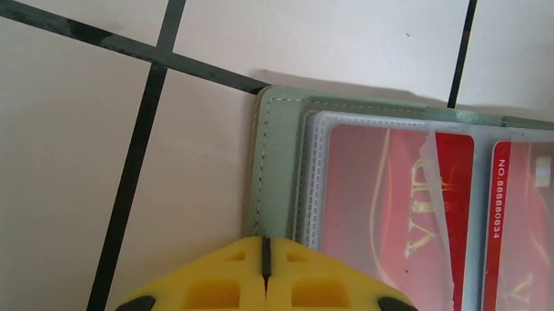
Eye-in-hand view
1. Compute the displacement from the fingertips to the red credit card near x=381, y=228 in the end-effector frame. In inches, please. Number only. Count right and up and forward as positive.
[+1.3, +0.1, +0.4]
